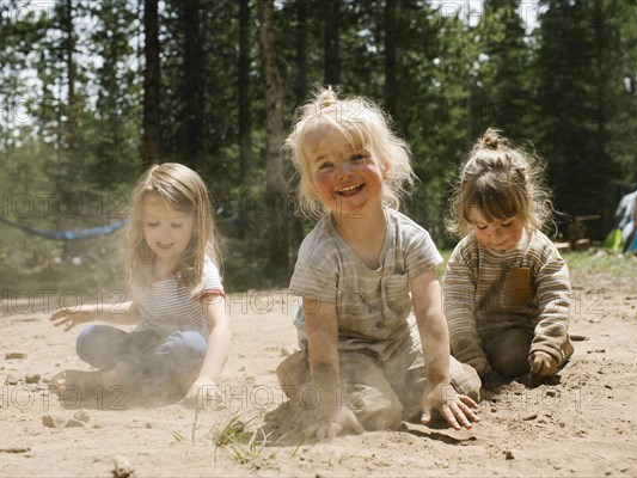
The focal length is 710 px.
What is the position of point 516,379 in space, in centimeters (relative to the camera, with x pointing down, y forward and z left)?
(69, 347, -98)

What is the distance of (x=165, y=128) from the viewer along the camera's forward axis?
14550 mm

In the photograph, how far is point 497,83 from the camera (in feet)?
92.2

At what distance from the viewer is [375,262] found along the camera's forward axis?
2933mm

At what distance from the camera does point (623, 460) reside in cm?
223

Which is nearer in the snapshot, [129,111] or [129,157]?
[129,111]

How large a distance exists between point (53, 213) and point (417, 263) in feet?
47.9

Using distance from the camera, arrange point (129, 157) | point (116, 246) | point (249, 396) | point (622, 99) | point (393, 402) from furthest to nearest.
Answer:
point (622, 99) → point (129, 157) → point (116, 246) → point (249, 396) → point (393, 402)

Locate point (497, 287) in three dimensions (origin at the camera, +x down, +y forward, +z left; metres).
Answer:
(0.25, 3.65, -0.93)

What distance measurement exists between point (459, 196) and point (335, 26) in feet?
37.7

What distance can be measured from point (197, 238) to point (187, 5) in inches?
495

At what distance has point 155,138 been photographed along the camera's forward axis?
10.6 meters

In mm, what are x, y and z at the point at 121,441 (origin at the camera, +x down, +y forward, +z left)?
(699, 2438, 680)

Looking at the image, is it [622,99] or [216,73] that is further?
[622,99]

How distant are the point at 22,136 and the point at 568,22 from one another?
18.2 metres

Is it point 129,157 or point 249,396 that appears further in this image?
point 129,157

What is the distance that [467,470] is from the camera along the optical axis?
214 centimetres

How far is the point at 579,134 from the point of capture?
23055mm

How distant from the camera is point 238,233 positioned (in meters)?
12.8

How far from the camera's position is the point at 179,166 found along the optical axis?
146 inches

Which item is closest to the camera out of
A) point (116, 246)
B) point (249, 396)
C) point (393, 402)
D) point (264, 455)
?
point (264, 455)

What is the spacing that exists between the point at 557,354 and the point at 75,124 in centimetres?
1319

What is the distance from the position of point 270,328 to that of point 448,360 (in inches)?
100
